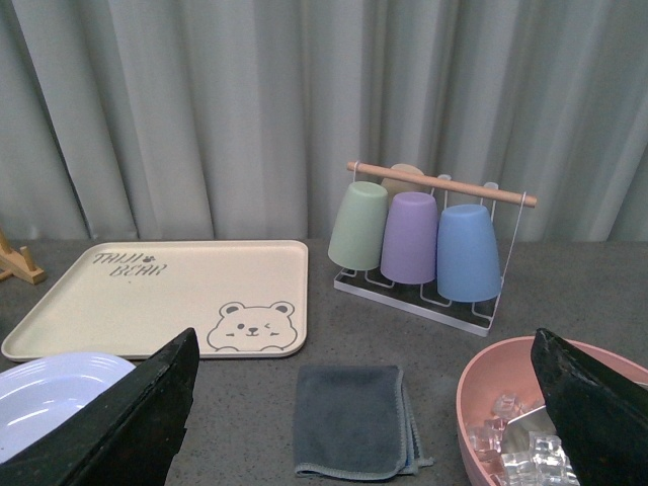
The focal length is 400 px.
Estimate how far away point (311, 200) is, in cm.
75.1
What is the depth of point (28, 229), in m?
0.754
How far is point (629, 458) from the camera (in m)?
0.072
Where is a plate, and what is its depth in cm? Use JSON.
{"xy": [127, 298], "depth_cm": 61.0}
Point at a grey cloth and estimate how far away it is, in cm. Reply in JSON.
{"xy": [354, 427], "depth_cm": 40.5}
